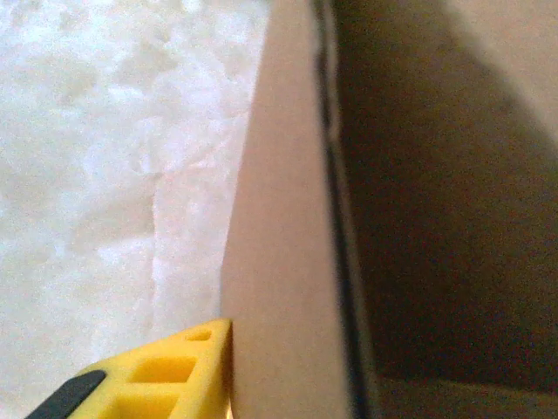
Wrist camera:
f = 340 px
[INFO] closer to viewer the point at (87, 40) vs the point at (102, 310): point at (102, 310)
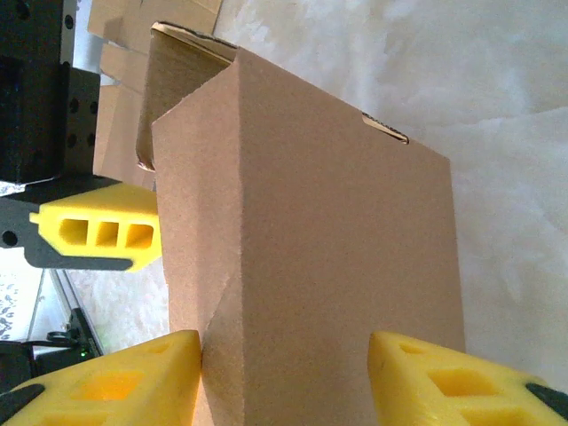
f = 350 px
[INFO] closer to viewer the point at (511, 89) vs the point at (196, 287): point at (196, 287)
